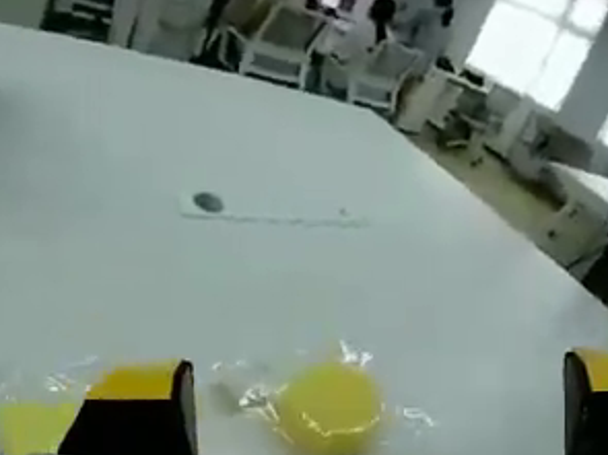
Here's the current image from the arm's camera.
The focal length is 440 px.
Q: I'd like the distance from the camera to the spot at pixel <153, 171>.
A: 55.5 centimeters
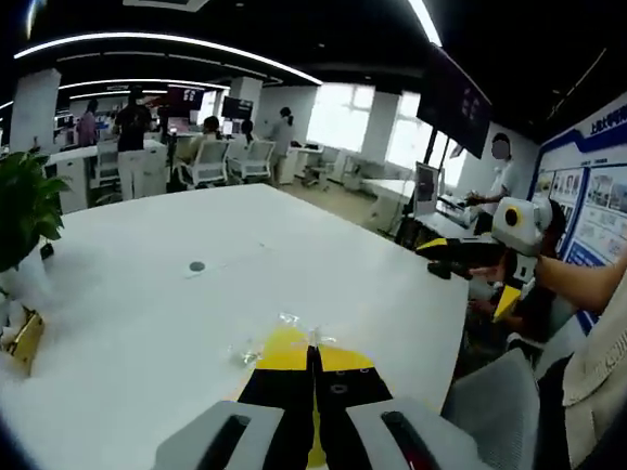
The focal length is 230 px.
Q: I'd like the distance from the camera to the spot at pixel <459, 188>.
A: 384.5 centimeters
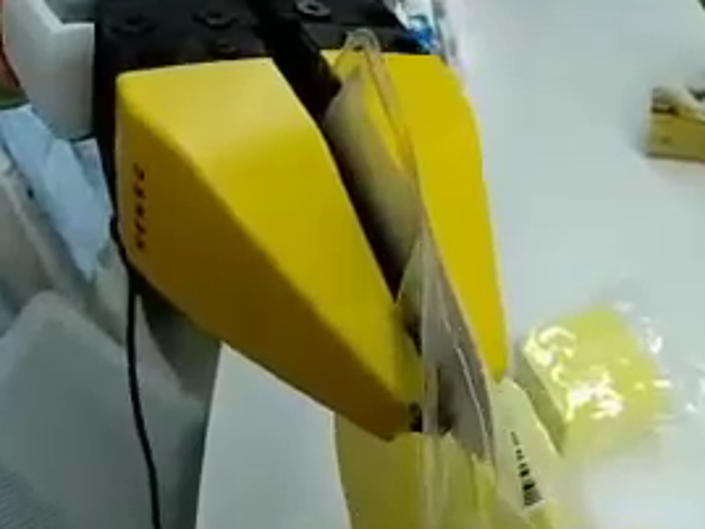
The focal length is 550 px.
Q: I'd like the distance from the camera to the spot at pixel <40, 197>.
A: 71.8 centimeters
